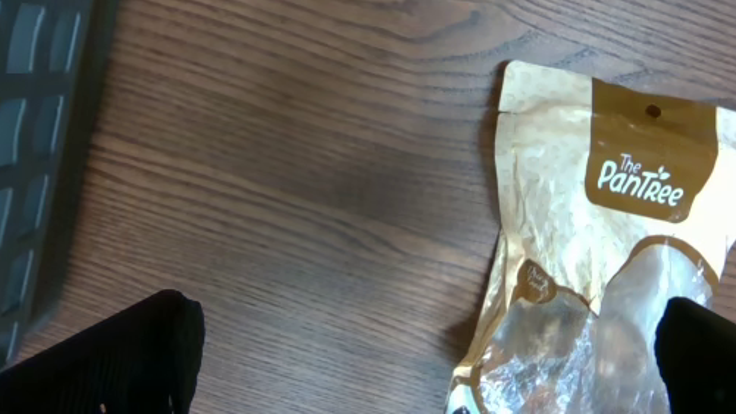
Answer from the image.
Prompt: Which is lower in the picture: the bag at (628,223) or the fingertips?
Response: the fingertips

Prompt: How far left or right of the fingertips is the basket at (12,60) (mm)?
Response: 148 mm left

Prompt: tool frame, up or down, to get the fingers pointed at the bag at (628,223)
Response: down

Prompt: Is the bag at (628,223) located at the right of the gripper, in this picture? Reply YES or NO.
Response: YES

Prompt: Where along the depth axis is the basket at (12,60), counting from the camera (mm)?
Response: approximately 171 mm

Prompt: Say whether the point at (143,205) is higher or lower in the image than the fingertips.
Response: higher

